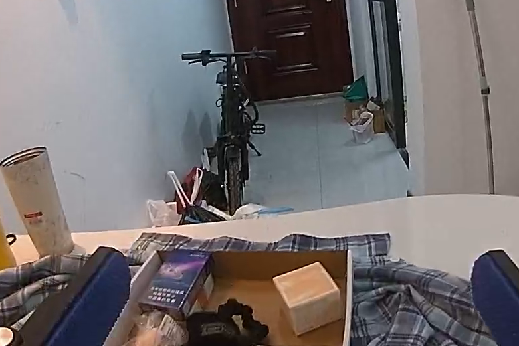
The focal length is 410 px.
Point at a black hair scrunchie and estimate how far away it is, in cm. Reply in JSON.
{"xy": [223, 333], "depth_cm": 34.0}
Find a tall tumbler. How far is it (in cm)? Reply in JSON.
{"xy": [37, 202], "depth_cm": 51.1}
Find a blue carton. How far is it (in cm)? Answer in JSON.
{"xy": [177, 283], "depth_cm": 39.9}
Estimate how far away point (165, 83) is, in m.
2.27
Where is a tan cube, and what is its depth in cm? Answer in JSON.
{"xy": [308, 295], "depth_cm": 36.3}
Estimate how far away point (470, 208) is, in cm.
55.8
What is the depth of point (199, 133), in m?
2.80
